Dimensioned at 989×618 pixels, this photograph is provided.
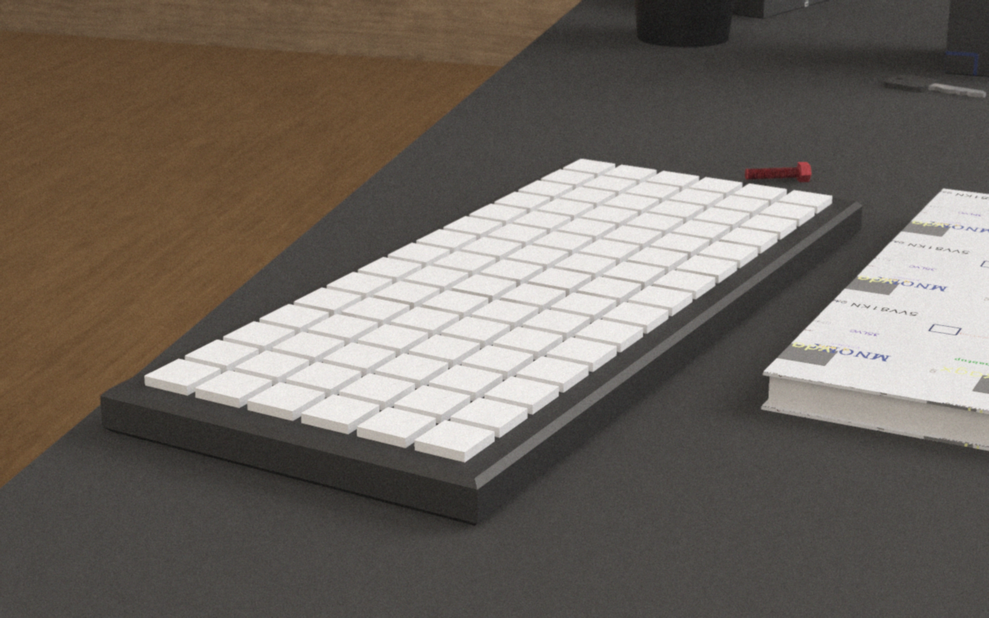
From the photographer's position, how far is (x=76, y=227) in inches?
125.89

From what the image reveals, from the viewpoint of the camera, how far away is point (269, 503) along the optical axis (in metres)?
0.516

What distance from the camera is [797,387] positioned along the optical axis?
57.2 cm

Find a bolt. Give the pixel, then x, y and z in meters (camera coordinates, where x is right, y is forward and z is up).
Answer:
[781, 172], at (0.125, 0.814, 0.059)

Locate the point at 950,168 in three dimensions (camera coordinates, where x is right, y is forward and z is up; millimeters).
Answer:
(204, 838, 63)

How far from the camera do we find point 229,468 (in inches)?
21.15

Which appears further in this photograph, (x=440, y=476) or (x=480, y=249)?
(x=480, y=249)

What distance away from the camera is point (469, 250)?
672 millimetres

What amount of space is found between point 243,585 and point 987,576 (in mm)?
188

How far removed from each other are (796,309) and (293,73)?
3.739m

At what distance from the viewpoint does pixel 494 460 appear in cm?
50.8

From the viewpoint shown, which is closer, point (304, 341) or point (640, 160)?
point (304, 341)

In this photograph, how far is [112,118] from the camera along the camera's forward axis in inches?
154.11

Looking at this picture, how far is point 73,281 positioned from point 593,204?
2310 mm

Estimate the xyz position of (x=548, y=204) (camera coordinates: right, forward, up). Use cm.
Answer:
(2.1, 72.6, 4.1)

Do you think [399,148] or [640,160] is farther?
[399,148]

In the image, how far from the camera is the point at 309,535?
49.7 centimetres

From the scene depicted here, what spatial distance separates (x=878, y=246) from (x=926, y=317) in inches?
4.54
